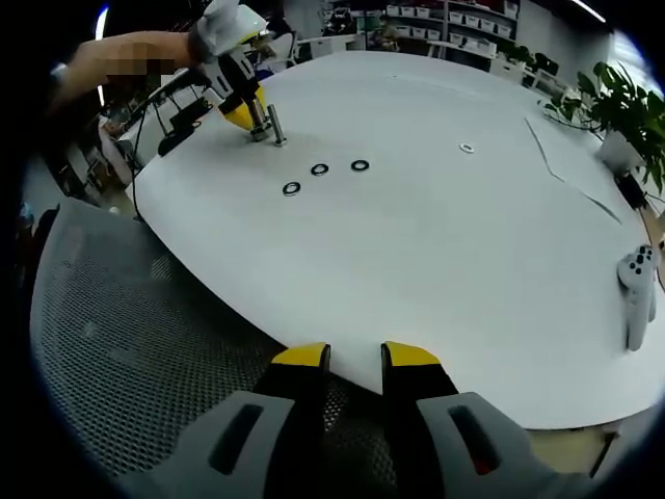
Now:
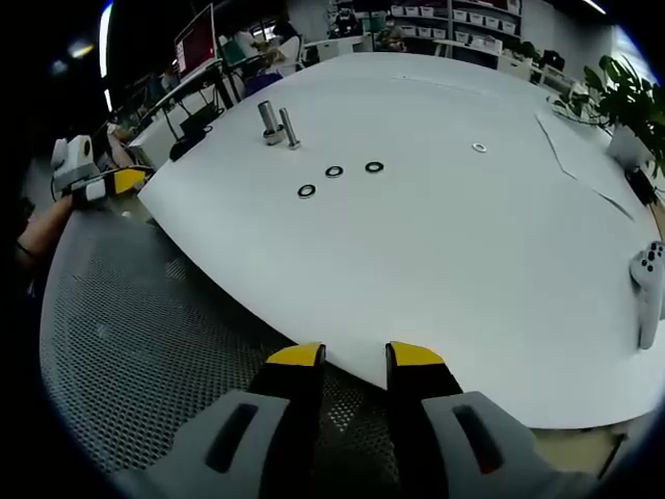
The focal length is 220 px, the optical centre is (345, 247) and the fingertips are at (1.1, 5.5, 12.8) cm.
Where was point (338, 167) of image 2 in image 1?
[323, 165]
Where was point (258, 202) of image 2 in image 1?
[244, 199]
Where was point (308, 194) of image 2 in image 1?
[293, 192]
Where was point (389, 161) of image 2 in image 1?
[375, 160]
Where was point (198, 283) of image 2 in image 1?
[185, 283]
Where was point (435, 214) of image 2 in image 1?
[423, 214]
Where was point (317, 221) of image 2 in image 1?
[304, 220]
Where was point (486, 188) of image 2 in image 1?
[474, 189]
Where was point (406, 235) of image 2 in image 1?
[393, 235]
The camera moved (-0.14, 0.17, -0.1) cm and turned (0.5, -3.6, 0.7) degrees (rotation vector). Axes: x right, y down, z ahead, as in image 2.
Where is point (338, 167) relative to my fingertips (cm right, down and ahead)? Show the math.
In image 1: (323, 165)
Lens distortion: small
Corrected for the turn = (323, 165) rotated by (-0.5, 3.6, -0.7) degrees = (336, 168)
Disparity in x = 336 - 338 = -2 px, too small to triangulate
Depth ≈ 23.3 cm
Right of the camera ≈ -0.9 cm
Down from the camera ≈ -8.8 cm
Offset = (right, down, depth) - fingertips = (-0.9, -8.8, 23.3) - (1.1, 5.5, 12.8) = (-2.0, -14.3, 10.5) cm
Between the fingers? no
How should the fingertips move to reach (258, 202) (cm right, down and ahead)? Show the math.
In image 1: (244, 199)
Lens distortion: small
Corrected for the turn = (244, 199) rotated by (-0.5, 3.6, -0.7) degrees = (260, 203)
Disparity in x = 260 - 258 = 2 px, too small to triangulate
Depth ≈ 22.4 cm
Right of the camera ≈ -9.6 cm
Down from the camera ≈ -4.9 cm
Offset = (right, down, depth) - fingertips = (-9.6, -4.9, 22.4) - (1.1, 5.5, 12.8) = (-10.7, -10.4, 9.6) cm
Between the fingers? no
